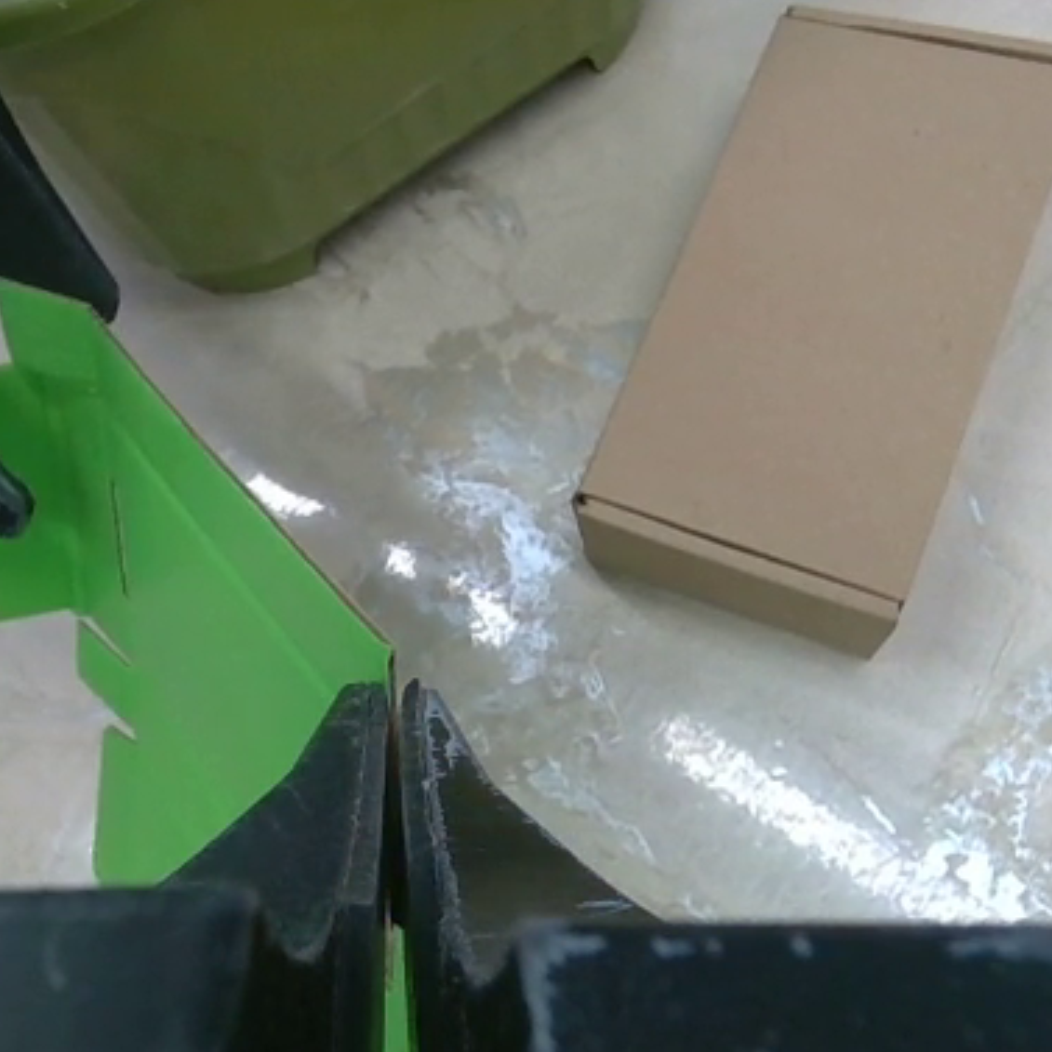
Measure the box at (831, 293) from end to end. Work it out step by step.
Physical span ~ 18.5 cm
Edges: (721, 604), (926, 28)
Span in the image = sqrt((926 - 721)**2 + (604 - 28)**2) = 611 px
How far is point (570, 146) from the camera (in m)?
0.41
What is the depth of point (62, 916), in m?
0.03
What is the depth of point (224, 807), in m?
0.23
